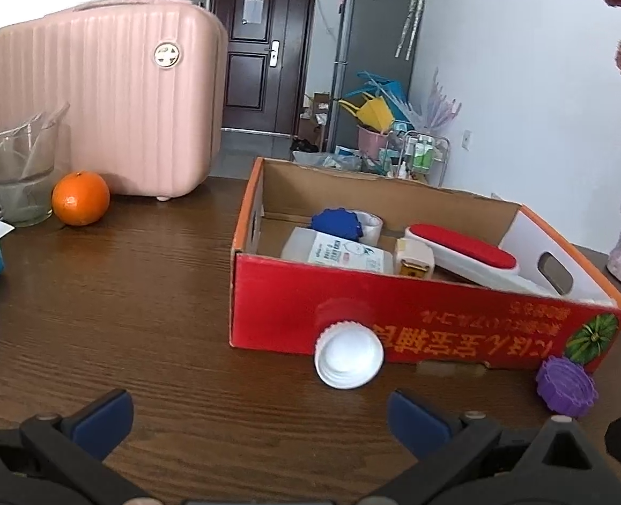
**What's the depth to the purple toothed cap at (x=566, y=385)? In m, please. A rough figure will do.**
0.24m

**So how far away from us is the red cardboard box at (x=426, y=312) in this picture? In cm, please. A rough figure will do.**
25cm

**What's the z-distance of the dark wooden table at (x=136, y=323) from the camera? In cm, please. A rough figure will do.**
26cm

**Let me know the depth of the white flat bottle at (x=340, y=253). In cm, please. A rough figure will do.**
31cm

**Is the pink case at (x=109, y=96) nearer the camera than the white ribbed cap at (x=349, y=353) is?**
No

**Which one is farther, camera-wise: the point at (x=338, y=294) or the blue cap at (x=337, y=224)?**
The blue cap at (x=337, y=224)

